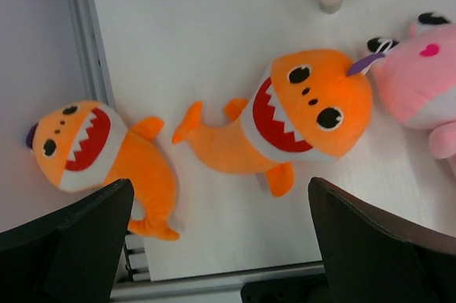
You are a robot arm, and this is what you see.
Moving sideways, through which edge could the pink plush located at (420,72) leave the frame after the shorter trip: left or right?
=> right
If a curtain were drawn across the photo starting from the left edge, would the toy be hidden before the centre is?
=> no
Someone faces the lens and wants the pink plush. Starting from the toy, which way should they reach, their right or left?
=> left
